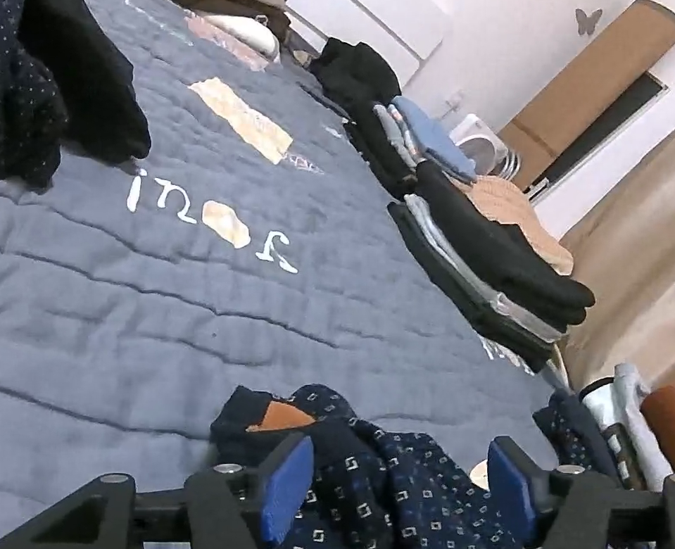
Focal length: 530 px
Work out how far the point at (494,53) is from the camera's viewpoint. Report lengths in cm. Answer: 189 cm
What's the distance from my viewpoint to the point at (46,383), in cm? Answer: 23 cm
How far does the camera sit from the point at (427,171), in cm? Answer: 97 cm
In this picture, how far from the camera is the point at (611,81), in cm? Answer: 176 cm
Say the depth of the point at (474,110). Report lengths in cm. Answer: 203 cm
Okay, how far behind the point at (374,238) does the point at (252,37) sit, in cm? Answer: 49 cm
